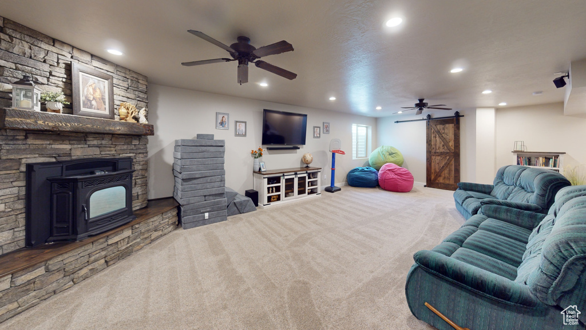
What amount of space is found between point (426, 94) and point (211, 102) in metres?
4.38

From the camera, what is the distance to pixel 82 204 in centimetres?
217

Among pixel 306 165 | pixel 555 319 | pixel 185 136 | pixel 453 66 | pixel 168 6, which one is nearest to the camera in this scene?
pixel 555 319

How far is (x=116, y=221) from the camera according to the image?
2486 mm

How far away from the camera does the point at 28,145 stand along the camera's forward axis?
6.54ft

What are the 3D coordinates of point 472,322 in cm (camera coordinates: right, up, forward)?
(105, -92, 121)

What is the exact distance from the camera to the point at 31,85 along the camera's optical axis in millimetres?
1917

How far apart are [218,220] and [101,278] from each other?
5.45ft

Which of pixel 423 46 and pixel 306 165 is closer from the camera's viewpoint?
pixel 423 46

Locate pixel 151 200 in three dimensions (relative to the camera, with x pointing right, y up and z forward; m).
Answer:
(-2.47, -0.62, 3.64)

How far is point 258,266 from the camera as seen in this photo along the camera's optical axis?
2.27 m

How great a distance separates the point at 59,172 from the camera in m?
2.18

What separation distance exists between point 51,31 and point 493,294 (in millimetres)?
4063

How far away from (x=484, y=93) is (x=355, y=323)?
489cm

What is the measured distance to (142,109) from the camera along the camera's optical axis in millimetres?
3041

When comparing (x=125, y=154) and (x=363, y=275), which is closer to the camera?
(x=363, y=275)

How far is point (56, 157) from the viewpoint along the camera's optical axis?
86.5 inches

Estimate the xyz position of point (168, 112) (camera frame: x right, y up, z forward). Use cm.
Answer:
(-227, 96, 380)

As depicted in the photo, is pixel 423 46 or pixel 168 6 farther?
pixel 423 46

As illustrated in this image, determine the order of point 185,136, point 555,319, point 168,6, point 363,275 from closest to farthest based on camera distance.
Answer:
point 555,319
point 168,6
point 363,275
point 185,136

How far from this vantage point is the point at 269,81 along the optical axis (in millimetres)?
3463

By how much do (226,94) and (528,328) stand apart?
4.77m

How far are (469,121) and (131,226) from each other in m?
7.84
